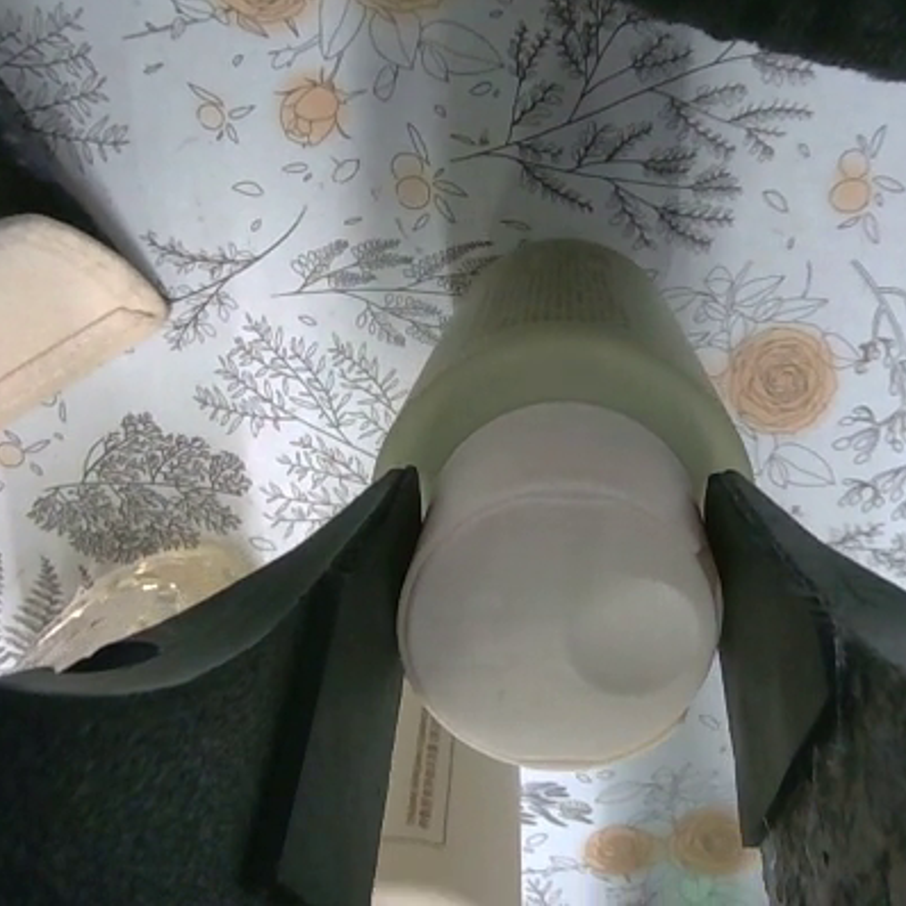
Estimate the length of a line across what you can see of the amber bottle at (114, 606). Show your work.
Real size ≈ 7.7 cm
Opposite edges: (34, 647), (236, 546)
Apparent size = √((236 − 34)² + (647 − 546)²) = 226 px
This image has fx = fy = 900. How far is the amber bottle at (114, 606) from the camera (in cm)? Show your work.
Depth = focal length × real size / apparent size = 900 × 7.7 / 226 = 30.7 cm
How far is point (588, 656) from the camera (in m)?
0.120
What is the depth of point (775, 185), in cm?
28.4
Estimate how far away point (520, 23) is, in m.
0.264
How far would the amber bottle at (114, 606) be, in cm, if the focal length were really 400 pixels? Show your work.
Depth = focal length × real size / apparent size = 400 × 7.7 / 226 = 13.6 cm
